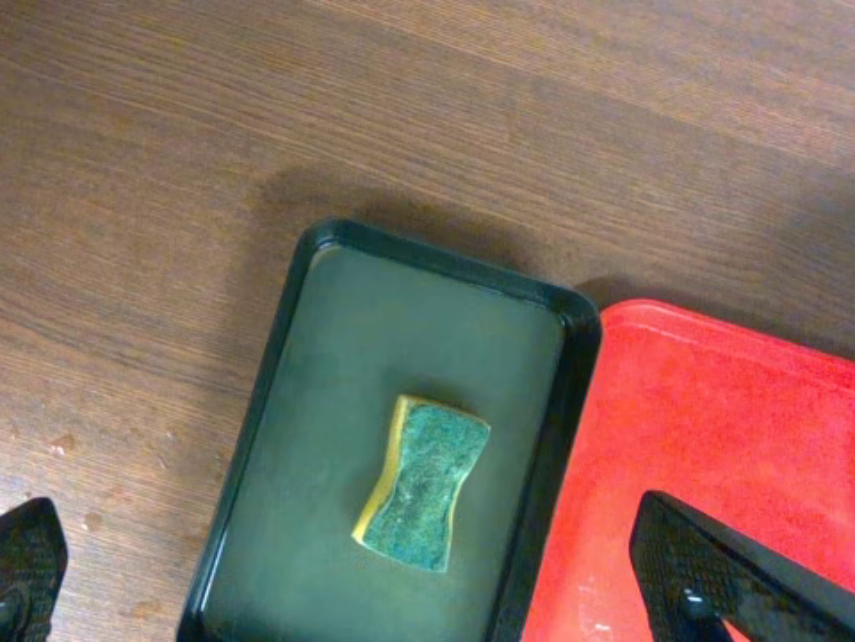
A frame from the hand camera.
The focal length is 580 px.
Query: What's the fingertip-to-target distance if the target is the red tray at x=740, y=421?
Result: About 38.8 cm straight-line.
Query: The sponge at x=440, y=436: how far in front of the fingers, along the direction the hand points?
Result: Looks like 20.9 cm.
Query: Can you confirm the sponge lies to the right of the end effector? Return a boolean.
Result: True
